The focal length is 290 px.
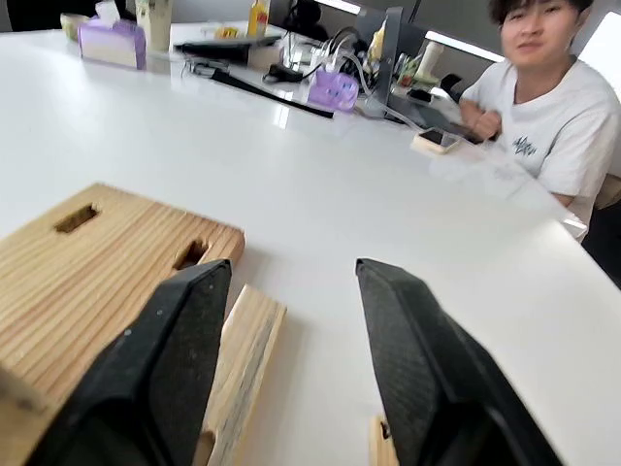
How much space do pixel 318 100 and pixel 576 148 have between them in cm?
60.3

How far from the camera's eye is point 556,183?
696 mm

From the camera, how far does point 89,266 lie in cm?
17.3

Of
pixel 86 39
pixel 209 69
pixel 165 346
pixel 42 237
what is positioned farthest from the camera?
pixel 209 69

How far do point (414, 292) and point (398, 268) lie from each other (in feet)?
0.055

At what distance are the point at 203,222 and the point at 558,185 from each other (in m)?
0.835

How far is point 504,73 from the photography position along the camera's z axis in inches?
32.06

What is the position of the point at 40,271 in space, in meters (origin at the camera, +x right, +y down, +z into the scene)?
(-0.146, 0.012, 0.162)

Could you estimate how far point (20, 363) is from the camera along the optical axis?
0.128 m

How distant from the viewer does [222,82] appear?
0.604 meters

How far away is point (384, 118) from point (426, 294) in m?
0.739

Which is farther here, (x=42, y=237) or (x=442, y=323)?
(x=42, y=237)

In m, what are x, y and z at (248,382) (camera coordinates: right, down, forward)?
(-0.028, 0.067, 0.150)

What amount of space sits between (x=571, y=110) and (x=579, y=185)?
7.09 inches

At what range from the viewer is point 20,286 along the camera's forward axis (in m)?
0.153

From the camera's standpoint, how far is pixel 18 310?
144 mm

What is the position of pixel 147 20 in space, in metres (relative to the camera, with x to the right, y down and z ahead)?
(-0.338, -0.491, 0.628)

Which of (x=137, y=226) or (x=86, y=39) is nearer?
(x=137, y=226)

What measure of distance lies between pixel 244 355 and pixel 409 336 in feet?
0.385

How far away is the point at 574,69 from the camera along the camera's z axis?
2.257 ft

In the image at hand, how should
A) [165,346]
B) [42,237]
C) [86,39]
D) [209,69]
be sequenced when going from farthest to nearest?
[209,69]
[86,39]
[42,237]
[165,346]

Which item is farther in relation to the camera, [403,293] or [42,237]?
[42,237]

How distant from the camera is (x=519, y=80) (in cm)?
76.7
